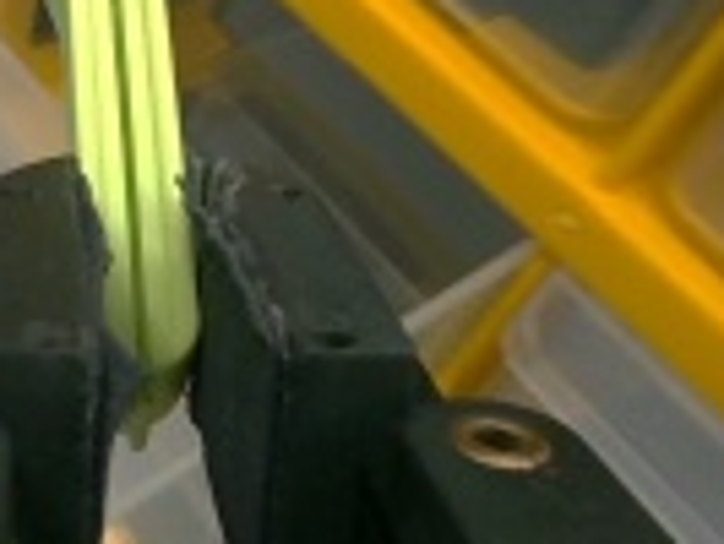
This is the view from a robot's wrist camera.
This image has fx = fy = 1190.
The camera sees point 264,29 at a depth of 24.4 centimeters.
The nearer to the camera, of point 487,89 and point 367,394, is point 367,394.
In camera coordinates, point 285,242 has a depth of 9.1 centimeters.
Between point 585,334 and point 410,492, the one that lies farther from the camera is point 585,334.
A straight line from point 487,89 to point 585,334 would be 3.5 centimeters long.
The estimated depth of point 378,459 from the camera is 7.8 centimeters.
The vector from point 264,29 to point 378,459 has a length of 17.8 centimeters.
